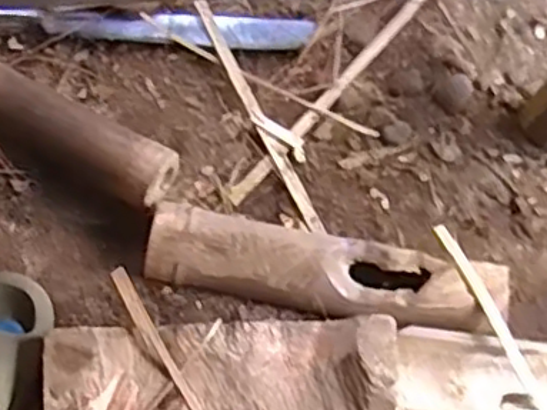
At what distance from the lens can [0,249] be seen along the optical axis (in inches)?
29.54

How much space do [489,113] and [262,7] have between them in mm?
259

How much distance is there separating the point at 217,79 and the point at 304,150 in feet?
0.388

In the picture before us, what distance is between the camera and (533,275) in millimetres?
800

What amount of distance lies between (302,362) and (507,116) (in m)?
0.341

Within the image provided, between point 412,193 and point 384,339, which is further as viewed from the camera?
point 412,193

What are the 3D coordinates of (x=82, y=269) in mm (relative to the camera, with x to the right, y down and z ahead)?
(-179, 60, 745)

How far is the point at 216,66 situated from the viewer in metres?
0.840

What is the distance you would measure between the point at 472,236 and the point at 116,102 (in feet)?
1.222

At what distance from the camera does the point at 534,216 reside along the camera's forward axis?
0.820 meters

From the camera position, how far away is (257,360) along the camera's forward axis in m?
0.687

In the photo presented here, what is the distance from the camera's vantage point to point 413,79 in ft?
2.801

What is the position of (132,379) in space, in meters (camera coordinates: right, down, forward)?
(-0.118, 0.144, 0.668)

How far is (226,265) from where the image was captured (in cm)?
72.5

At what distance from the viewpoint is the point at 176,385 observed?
26.48 inches

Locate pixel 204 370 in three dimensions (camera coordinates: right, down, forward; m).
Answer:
(-0.058, 0.137, 0.677)

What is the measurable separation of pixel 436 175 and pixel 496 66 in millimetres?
137

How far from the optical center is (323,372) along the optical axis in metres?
0.688

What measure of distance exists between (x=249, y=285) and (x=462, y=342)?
0.190 m
